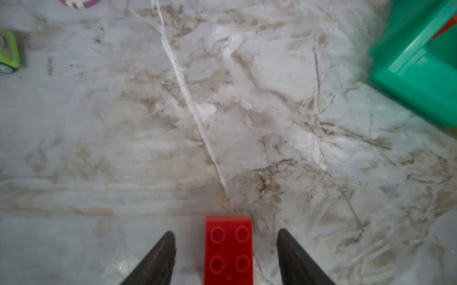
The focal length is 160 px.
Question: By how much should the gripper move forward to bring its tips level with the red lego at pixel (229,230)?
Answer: 0.9 centimetres

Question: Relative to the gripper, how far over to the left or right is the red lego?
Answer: right 0.2 centimetres

